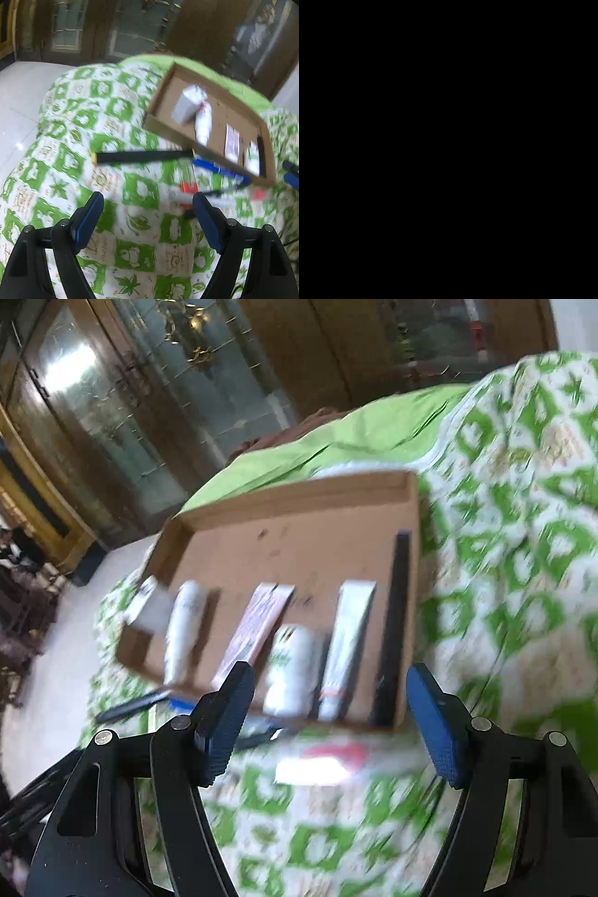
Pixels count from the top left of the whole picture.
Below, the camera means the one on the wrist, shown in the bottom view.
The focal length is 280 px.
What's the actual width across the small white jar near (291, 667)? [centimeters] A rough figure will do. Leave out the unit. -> 4
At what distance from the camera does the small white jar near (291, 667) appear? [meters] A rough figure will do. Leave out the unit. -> 0.18
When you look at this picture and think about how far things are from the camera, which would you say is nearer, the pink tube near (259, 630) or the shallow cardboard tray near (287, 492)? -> pink tube
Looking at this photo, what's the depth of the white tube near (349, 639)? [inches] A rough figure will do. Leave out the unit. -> 8
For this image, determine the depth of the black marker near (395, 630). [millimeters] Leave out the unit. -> 192
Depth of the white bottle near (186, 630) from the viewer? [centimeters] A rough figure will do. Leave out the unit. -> 24
